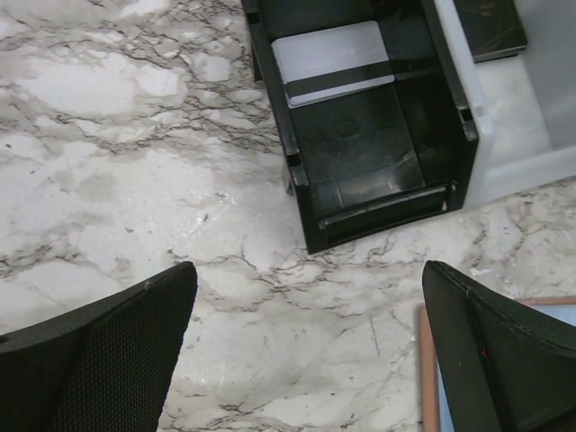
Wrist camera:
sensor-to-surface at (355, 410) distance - 289 millimetres.
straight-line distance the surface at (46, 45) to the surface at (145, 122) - 93 millimetres.
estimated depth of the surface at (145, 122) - 307 millimetres.
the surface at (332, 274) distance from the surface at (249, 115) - 139 millimetres.
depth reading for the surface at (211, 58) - 314 millimetres.
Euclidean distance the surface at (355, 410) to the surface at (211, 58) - 293 millimetres.
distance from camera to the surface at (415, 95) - 283 millimetres.
